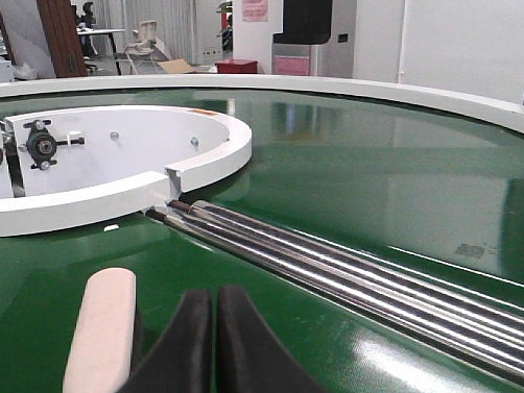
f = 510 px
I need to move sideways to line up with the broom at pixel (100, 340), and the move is 6.6 centimetres to the left.
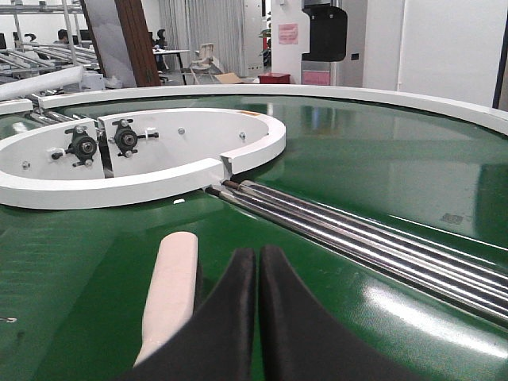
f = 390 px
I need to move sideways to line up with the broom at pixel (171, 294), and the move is 6.4 centimetres to the left.
